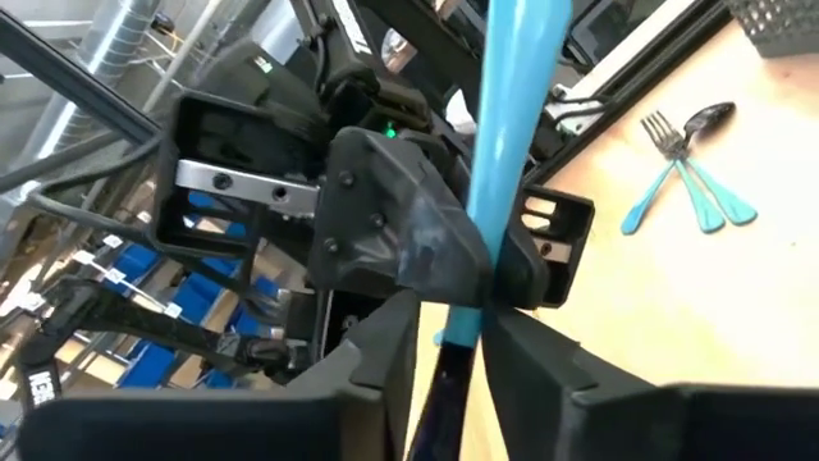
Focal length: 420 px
**Question:** If someone accidentally deleted half the image and the light-blue handle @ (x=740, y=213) survived, which half went, right or left?
**Answer:** left

**Question:** Hand placement for shoving the light-blue handle away from the gripper: left or right side of it, from the camera's view?
**Answer:** left

